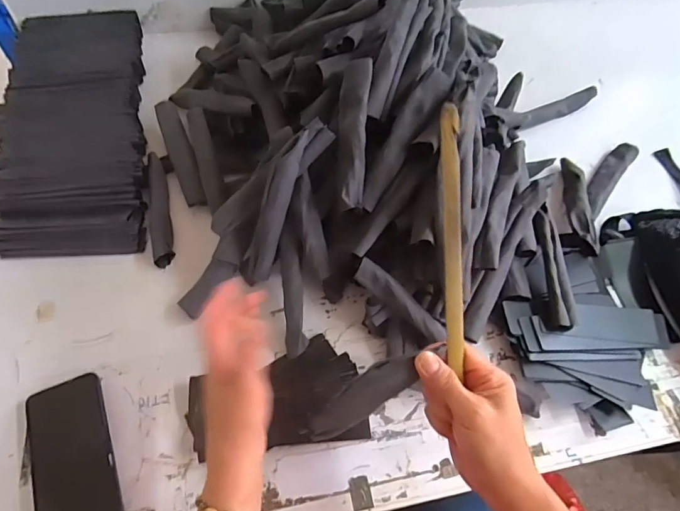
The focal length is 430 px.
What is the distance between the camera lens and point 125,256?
1.882ft

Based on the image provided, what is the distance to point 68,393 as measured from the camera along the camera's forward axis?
459 mm

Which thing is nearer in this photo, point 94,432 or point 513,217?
point 94,432

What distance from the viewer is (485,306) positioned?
54.6cm

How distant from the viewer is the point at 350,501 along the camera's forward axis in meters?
0.450

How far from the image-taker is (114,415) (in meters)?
0.471

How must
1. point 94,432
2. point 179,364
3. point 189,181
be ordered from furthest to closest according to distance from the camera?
point 189,181 → point 179,364 → point 94,432

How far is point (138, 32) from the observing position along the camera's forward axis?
797 millimetres

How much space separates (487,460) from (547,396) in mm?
223

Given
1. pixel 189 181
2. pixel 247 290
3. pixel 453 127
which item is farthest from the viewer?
pixel 189 181

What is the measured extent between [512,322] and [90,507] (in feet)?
1.684

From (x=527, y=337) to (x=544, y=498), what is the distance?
0.241 m

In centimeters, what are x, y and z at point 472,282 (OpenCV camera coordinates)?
(16.2, 3.4, 52.9)

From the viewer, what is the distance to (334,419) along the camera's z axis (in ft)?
1.233

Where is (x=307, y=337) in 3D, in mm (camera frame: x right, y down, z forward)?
(-41, 104, 535)

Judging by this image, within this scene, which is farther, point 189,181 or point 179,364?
point 189,181

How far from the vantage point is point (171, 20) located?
32.36 inches

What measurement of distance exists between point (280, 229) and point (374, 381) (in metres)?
0.235

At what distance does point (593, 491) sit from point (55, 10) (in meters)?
1.665

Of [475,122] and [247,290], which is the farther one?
[247,290]

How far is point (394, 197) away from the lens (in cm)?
51.2

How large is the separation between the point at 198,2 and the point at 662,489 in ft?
5.532

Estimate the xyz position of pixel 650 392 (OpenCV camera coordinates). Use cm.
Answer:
(37.1, 16.4, 52.1)
